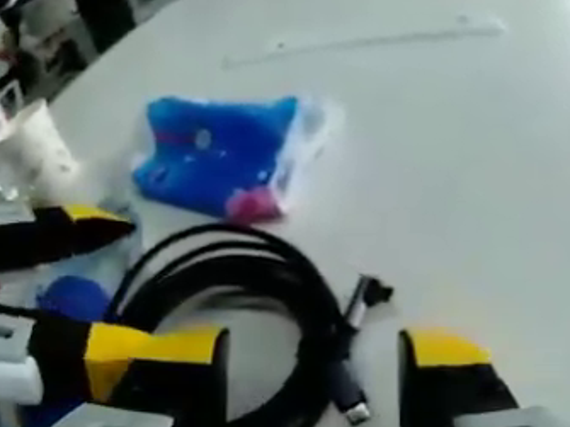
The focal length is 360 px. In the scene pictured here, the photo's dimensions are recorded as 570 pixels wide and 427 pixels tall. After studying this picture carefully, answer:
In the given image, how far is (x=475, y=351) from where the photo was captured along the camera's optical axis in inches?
3.24

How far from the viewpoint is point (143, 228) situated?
0.23 m

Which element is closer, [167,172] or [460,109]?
[460,109]

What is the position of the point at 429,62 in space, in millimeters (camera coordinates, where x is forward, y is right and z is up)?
(259, 118, 123)

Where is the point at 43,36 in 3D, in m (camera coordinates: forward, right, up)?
(3.088, -2.848, 1.918)

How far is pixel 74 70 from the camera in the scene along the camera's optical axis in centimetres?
332.1

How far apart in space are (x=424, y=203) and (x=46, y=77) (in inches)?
170.58

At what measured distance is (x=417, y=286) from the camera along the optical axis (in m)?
0.15

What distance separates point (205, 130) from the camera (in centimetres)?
24.3

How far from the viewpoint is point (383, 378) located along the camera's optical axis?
4.95 inches

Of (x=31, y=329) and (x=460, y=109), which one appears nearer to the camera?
(x=31, y=329)

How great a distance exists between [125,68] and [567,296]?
2.071ft

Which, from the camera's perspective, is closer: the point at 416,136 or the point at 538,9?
the point at 416,136

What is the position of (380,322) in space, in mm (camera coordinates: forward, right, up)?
(142, 39, -46)

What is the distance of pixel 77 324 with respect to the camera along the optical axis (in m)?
0.12

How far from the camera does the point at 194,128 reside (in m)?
0.24

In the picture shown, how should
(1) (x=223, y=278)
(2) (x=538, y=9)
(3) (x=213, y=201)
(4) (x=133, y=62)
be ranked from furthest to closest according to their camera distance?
(4) (x=133, y=62) > (2) (x=538, y=9) > (3) (x=213, y=201) > (1) (x=223, y=278)

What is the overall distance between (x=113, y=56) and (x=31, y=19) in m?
4.10

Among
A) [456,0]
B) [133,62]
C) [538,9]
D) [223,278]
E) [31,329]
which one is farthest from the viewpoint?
[133,62]

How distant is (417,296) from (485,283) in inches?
1.20

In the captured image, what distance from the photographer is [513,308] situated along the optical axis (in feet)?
0.40

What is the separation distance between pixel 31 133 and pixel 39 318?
21.7 centimetres

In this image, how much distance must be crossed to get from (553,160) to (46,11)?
4841mm
